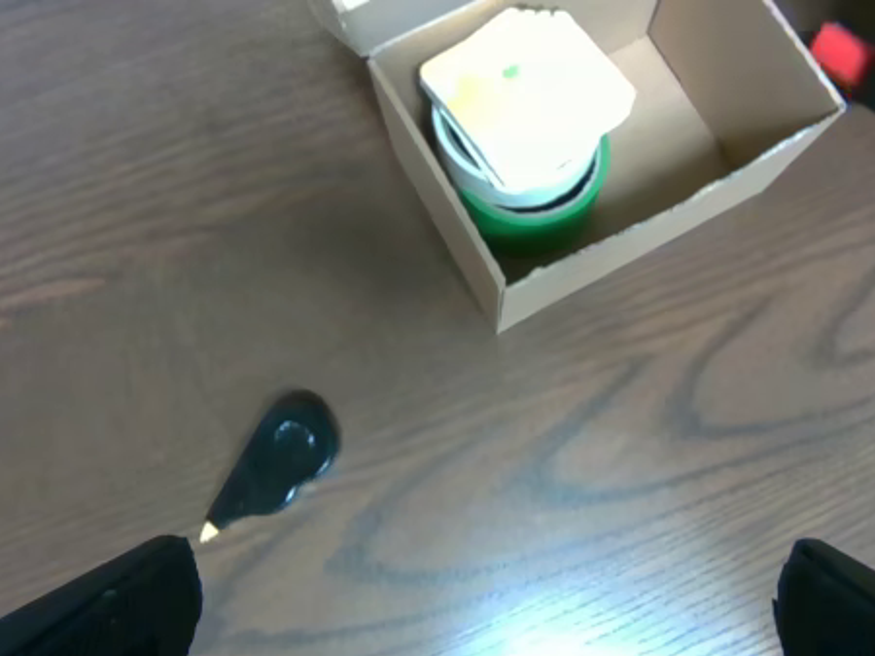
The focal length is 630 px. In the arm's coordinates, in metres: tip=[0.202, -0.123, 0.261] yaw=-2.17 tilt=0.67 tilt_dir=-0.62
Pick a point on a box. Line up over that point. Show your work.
Box: pixel (739, 100)
Going straight down, the gripper lands at: (473, 510)
Offset right in the image ≈ 0.151 m
Offset up in the image ≈ 0.233 m
Image right, in the arm's axes = (cos(yaw), sin(yaw)) = (cos(-2.17), sin(-2.17)) = (-0.564, -0.826)
Image up, in the arm's axes = (-sin(yaw), cos(yaw)) = (0.826, -0.564)
Move = offset right × image right + offset up × image up = 0.151 × (-0.564, -0.826) + 0.233 × (0.826, -0.564) = (0.107, -0.256) m
New position = tip + move = (0.202, -0.123) + (0.107, -0.256) = (0.309, -0.379) m
Length of the move = √(0.107² + (-0.256)²) = 0.277 m
Lined up before moving (within 0.02 m)? 0.277 ≥ 0.02, so no
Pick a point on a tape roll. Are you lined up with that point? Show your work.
Tape roll: pixel (467, 176)
Going straight down, the gripper lands at: (473, 510)
Offset right in the image ≈ -0.005 m
Offset up in the image ≈ 0.164 m
Image right, in the arm's axes = (cos(yaw), sin(yaw)) = (cos(-2.17), sin(-2.17)) = (-0.564, -0.826)
Image up, in the arm's axes = (-sin(yaw), cos(yaw)) = (0.826, -0.564)
Move = offset right × image right + offset up × image up = -0.005 × (-0.564, -0.826) + 0.164 × (0.826, -0.564) = (0.138, -0.088) m
New position = tip + move = (0.202, -0.123) + (0.138, -0.088) = (0.340, -0.211) m
Length of the move = √(0.138² + (-0.088)²) = 0.164 m
Lined up (within 0.02 m)? 0.164 ≥ 0.02, so no
